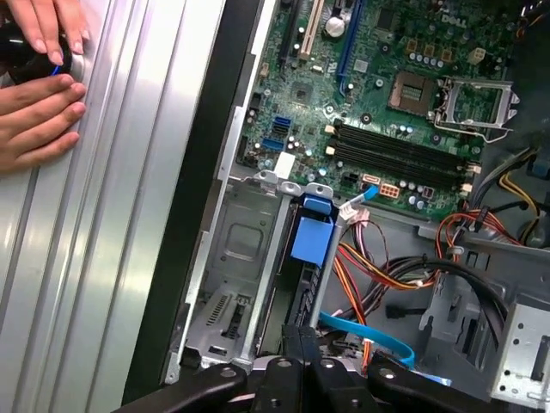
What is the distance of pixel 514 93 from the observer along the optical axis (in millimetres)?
320

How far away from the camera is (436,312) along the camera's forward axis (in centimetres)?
30.8

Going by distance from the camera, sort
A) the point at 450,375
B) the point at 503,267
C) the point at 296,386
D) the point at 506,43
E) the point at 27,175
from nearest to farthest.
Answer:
the point at 296,386
the point at 503,267
the point at 450,375
the point at 506,43
the point at 27,175

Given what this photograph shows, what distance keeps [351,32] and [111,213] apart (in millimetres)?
317

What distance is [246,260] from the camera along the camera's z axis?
0.364 m

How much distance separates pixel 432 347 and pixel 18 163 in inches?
18.39

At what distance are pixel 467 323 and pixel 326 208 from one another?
0.258 m

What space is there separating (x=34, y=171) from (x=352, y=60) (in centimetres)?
36.0

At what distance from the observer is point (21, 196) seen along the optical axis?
14.47 inches

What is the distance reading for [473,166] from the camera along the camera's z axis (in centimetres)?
33.0

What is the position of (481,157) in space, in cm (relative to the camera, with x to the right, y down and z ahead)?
(21.8, -5.7, 35.6)

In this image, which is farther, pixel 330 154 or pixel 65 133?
pixel 65 133

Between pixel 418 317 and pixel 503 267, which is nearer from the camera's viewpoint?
pixel 503 267

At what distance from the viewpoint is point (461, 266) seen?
0.290m

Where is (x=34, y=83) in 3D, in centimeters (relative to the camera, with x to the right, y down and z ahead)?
(-23.1, -12.2, 32.2)

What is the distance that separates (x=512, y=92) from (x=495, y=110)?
0.067ft

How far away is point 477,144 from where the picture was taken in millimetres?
346

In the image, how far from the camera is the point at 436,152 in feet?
1.119

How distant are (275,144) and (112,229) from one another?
20.0cm

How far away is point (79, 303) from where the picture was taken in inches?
14.60

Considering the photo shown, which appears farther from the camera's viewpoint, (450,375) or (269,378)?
(450,375)

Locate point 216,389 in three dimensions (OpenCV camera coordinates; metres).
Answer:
(-0.016, 0.050, 0.095)

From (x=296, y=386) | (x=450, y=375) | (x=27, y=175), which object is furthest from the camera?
(x=27, y=175)
